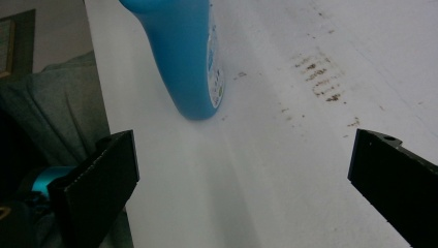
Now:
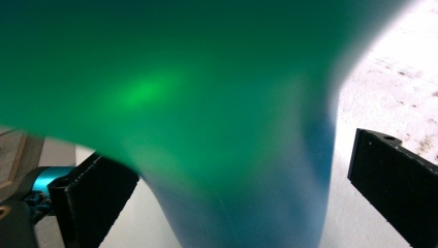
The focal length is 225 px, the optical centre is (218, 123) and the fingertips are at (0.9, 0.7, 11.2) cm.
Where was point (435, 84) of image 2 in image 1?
[334, 25]
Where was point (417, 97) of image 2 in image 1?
[320, 32]
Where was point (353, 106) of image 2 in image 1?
[279, 33]
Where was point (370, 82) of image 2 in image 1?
[297, 17]
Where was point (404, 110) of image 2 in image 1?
[306, 39]
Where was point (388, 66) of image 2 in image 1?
[315, 7]
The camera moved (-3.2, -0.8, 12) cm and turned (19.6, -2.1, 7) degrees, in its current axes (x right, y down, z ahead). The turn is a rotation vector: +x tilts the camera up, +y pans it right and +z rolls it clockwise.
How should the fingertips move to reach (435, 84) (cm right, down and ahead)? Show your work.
Same point in image 1: (334, 25)
Lens distortion: small
With the camera's turn undone = (334, 25) rotated by (-19.6, 2.1, -7) degrees = (326, 94)
Shift in x = 326 - 435 = -109 px
Pixels from centre = 326 - 218 = 108 px
Depth = (focal length * move right - pixels from centre * move ahead) / shift = (225 * (-3.2) - 108 * 12) / (-109) = (-720 - 1296) / (-109) = -2016 / (-109) = 18.5 cm
Right of the camera = (x - centre x) * depth / focal length = (435 - 218) * 18.5 / 225 = 17.8 cm
Down from the camera = (y - centre y) * depth / focal length = (84 - 123) * 18.5 / 225 = -3.2 cm
Offset = (right, down, depth) - fingertips = (17.8, -3.2, 18.5) - (0.9, 0.7, 11.2) = (16.9, -3.9, 7.3) cm
Between the fingers? no
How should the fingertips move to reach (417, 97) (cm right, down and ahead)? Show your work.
Same point in image 1: (320, 32)
Lens distortion: small
With the camera's turn undone = (320, 32) rotated by (-19.6, 2.1, -7) degrees = (315, 101)
Shift in x = 315 - 417 = -102 px
Pixels from centre = 315 - 218 = 97 px
Depth = (focal length * move right - pixels from centre * move ahead) / shift = (225 * (-3.2) - 97 * 12) / (-102) = (-720 - 1164) / (-102) = -1884 / (-102) = 18.5 cm
Right of the camera = (x - centre x) * depth / focal length = (417 - 218) * 18.5 / 225 = 16.4 cm
Down from the camera = (y - centre y) * depth / focal length = (97 - 123) * 18.5 / 225 = -2.1 cm
Offset = (right, down, depth) - fingertips = (16.4, -2.1, 18.5) - (0.9, 0.7, 11.2) = (15.5, -2.8, 7.3) cm
Between the fingers? no
